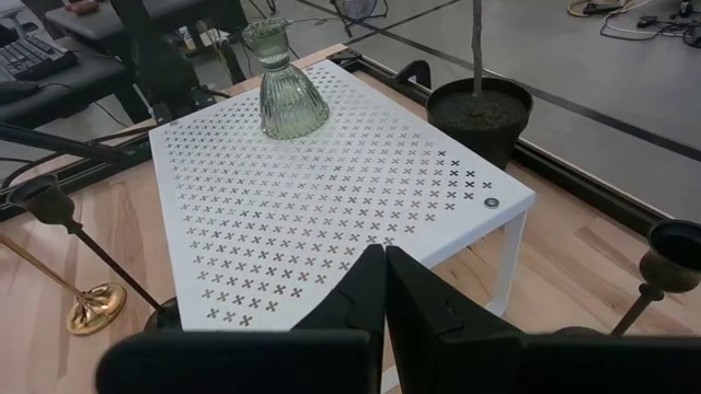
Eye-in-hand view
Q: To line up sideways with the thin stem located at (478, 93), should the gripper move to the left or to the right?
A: right
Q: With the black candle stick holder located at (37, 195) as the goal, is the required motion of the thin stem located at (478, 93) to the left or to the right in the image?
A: left
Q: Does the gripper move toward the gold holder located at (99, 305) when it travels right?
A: Nope
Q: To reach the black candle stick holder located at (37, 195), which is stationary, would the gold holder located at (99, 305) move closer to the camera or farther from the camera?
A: closer
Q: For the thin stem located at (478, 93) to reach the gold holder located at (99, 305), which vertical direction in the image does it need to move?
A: down
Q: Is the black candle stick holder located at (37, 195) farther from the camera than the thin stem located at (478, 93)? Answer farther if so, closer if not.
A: closer
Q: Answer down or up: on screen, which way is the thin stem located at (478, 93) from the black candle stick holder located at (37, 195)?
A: up
